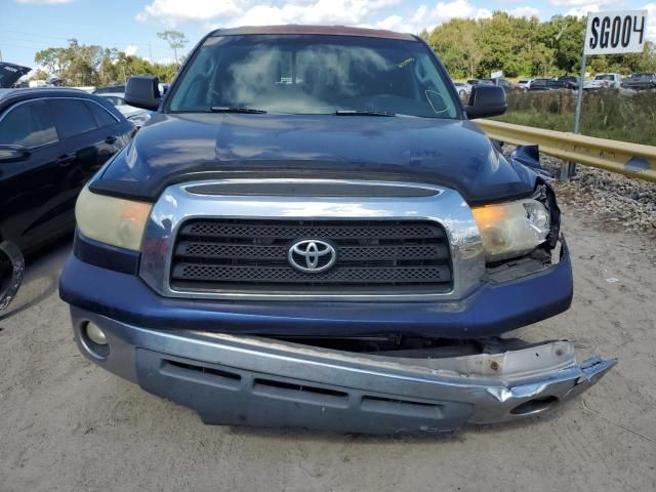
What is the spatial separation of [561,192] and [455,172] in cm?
663

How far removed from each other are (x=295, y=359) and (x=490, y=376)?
741mm

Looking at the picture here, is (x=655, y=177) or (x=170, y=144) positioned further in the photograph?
(x=655, y=177)

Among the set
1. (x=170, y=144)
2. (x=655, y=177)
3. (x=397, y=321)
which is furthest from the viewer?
(x=655, y=177)

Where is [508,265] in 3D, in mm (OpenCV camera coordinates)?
(737, 81, 2375)

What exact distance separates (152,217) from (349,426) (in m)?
1.10

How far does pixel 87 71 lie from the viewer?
251 ft

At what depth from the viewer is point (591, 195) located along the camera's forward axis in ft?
25.7

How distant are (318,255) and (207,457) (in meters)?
1.09

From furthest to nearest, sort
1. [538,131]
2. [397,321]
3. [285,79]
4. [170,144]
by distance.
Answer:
[538,131]
[285,79]
[170,144]
[397,321]

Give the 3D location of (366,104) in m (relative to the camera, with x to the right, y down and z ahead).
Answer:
(0.23, -0.86, 3.51)

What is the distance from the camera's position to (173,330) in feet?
7.14

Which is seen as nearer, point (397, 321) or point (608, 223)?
point (397, 321)

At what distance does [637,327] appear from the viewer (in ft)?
12.6

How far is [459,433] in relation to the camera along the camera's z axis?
108 inches

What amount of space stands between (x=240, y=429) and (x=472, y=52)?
80.3 meters

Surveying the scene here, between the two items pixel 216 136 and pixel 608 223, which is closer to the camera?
pixel 216 136

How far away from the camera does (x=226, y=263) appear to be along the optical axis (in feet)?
7.36

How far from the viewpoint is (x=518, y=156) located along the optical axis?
13.0 feet

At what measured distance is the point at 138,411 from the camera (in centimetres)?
291

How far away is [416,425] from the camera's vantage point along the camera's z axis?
2.20 m

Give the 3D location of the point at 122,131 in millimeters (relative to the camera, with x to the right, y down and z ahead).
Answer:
(-2341, -1302, 6637)

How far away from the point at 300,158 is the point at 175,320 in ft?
2.59
